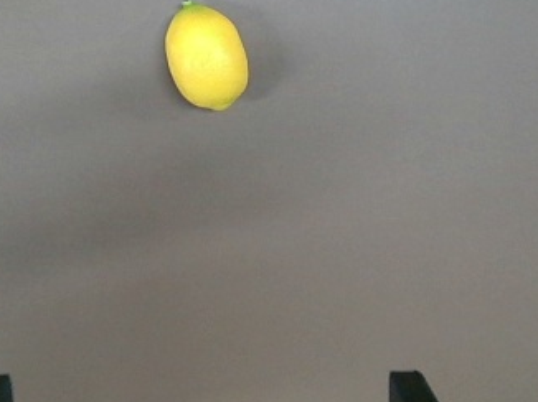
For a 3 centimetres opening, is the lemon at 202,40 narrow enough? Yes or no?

no

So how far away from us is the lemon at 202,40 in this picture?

about 49.1 centimetres

